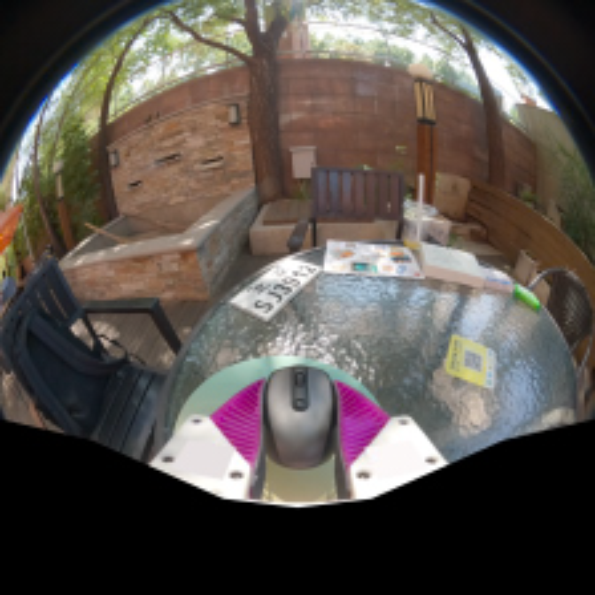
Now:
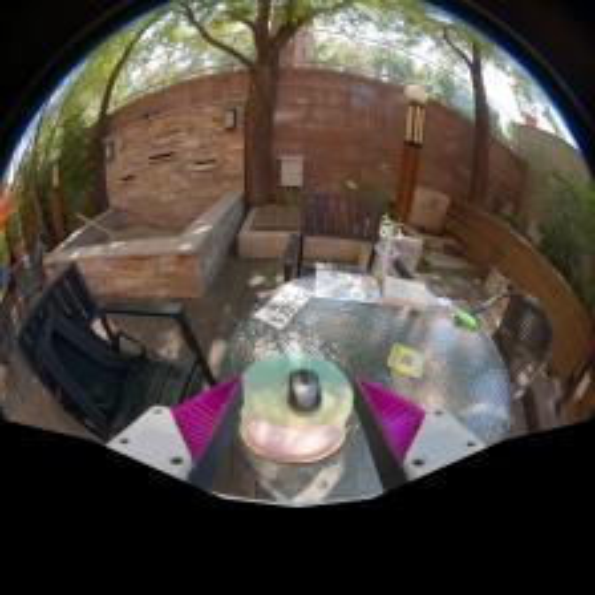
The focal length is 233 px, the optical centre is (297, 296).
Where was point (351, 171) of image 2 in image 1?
[367, 158]
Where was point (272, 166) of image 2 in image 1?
[282, 158]
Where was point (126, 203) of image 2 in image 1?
[135, 209]
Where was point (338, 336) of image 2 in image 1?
[361, 327]
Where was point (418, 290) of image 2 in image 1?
[467, 260]
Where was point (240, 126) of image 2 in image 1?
[244, 120]
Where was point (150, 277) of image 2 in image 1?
[153, 279]
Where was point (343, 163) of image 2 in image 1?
[357, 151]
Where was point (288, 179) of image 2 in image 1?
[300, 171]
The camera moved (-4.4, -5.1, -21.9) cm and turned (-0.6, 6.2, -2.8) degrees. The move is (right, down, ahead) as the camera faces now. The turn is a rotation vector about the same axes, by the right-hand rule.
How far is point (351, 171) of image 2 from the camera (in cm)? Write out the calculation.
Same point in image 1: (367, 158)
Lens distortion: too large to triangulate
Estimated depth ~ 305.5 cm
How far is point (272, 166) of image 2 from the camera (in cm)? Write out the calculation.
Same point in image 1: (282, 158)
Lens distortion: too large to triangulate
Estimated depth ~ 300.6 cm
